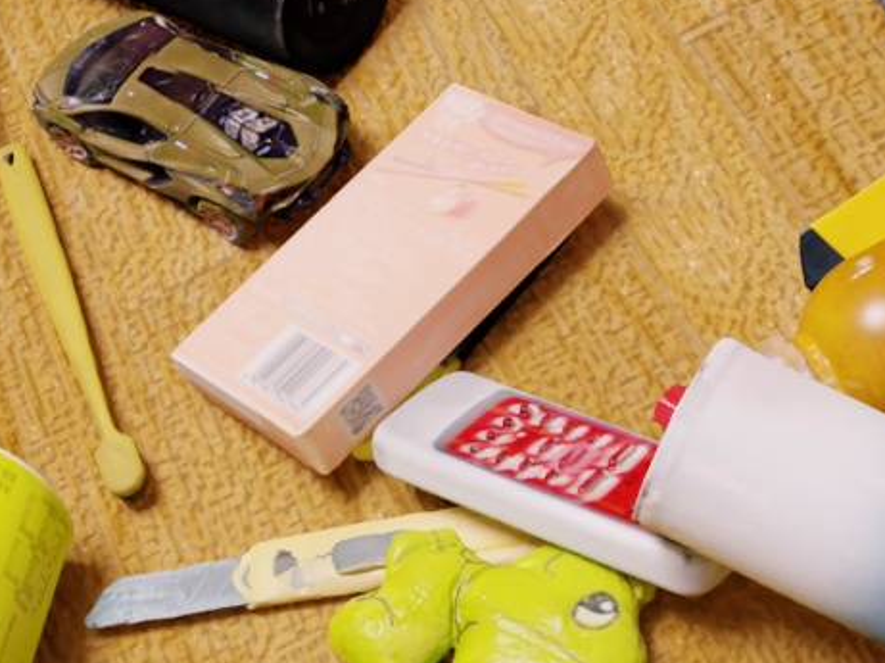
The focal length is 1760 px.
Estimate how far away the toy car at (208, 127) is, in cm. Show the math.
Edges: (62, 48), (326, 186)
Actual span across the line of sight ≈ 12.0 cm
Span in pixels = √((326 − 62)² + (186 − 48)²) = 298 px
Depth = focal length × actual span ÷ span in pixels = 1760 × 12.0 ÷ 298 = 70.9 cm
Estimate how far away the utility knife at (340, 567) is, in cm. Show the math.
Edges: (86, 622), (539, 540)
Actual span across the line of sight ≈ 16.0 cm
Span in pixels = √((539 − 86)² + (622 − 540)²) = 460 px
Depth = focal length × actual span ÷ span in pixels = 1760 × 16.0 ÷ 460 = 61.2 cm
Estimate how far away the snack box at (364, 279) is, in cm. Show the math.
Edges: (242, 421), (545, 121)
Actual span across the line of sight ≈ 15.8 cm
Span in pixels = √((545 − 242)² + (421 − 121)²) = 426 px
Depth = focal length × actual span ÷ span in pixels = 1760 × 15.8 ÷ 426 = 65.3 cm
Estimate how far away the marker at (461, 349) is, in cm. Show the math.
Edges: (555, 249), (357, 460)
Actual span across the line of sight ≈ 10.7 cm
Span in pixels = √((555 − 357)² + (460 − 249)²) = 289 px
Depth = focal length × actual span ÷ span in pixels = 1760 × 10.7 ÷ 289 = 65.2 cm
